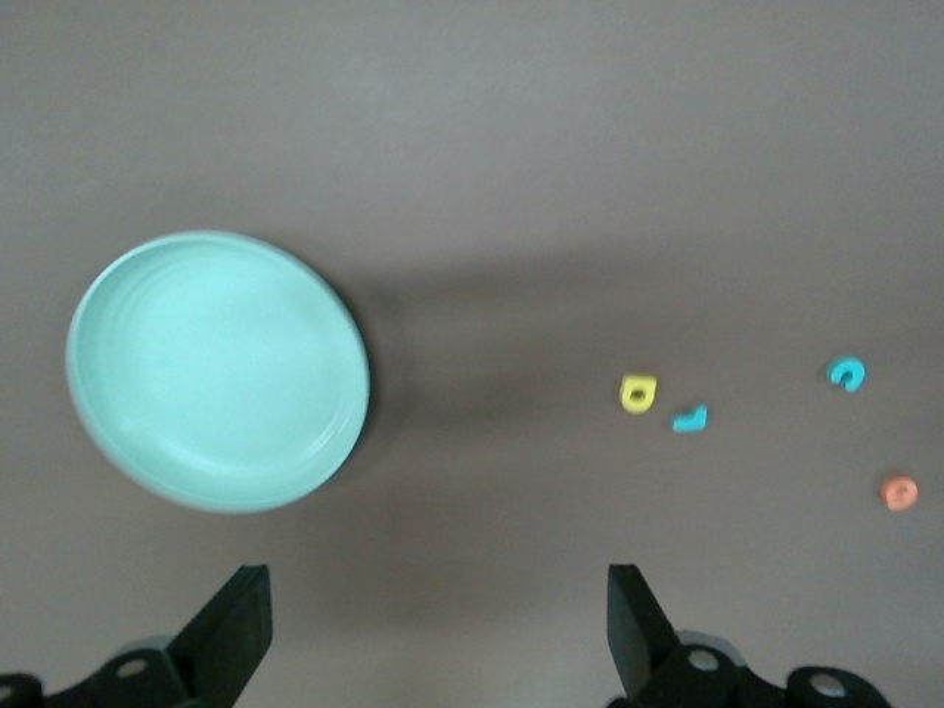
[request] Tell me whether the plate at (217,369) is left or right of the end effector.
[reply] left
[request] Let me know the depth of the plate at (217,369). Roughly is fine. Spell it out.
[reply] forty centimetres
